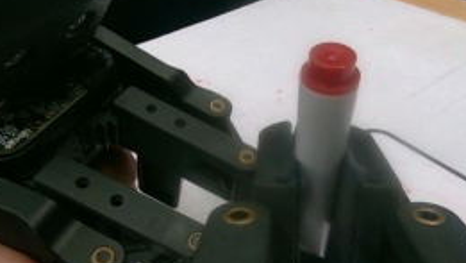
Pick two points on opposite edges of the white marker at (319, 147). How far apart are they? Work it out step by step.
Physical size ≈ 1.1 cm
Endpoints: (295, 143), (346, 152)
Size in the image = √((346 - 295)² + (152 - 143)²) = 52 px
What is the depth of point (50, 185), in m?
0.10
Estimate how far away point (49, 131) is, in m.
0.10
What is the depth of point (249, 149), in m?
0.13
